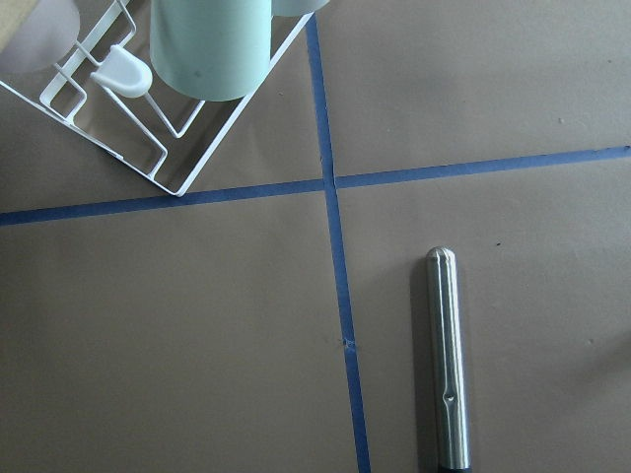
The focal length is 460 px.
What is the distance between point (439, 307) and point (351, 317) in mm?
71

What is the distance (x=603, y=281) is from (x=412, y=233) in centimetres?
17.1

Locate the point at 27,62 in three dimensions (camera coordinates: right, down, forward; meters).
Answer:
(-0.178, -0.109, 0.281)

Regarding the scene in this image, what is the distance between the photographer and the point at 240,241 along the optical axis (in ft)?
1.22

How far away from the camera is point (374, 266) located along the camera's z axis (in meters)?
0.38

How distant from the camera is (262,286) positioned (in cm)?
37.2

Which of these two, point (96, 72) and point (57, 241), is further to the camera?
point (57, 241)

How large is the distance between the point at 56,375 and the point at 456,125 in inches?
15.06

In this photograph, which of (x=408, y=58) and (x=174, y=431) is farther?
(x=408, y=58)

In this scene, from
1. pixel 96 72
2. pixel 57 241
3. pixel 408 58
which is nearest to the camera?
pixel 96 72

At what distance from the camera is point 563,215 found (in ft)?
1.28

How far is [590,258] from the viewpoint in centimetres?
39.2

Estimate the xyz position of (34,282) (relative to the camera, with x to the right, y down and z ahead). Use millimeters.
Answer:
(-222, 34, 360)

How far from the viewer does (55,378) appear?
0.36 metres

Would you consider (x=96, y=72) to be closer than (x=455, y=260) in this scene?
Yes

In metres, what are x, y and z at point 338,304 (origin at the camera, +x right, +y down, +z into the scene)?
(0.019, 0.054, 0.376)

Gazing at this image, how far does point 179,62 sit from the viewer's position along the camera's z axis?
263mm

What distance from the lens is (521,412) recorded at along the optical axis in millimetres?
382

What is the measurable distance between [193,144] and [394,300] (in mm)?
208

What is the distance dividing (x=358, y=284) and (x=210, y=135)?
17.1 cm

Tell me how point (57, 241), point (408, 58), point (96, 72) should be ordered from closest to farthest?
1. point (96, 72)
2. point (57, 241)
3. point (408, 58)

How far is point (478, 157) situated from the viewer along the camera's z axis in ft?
1.27

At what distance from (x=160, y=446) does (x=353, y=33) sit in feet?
1.22
